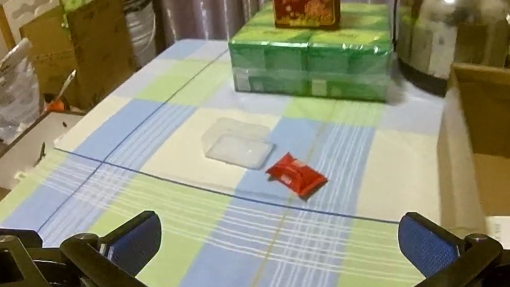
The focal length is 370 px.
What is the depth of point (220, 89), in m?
0.653
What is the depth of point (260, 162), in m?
0.477
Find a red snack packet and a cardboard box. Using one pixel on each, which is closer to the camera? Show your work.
Red snack packet: at (295, 174), depth ≈ 42.9 cm
Cardboard box: at (93, 46), depth ≈ 122.3 cm
Compare the depths: 42.9 < 122.3
Closer: red snack packet
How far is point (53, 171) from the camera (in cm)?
48.5
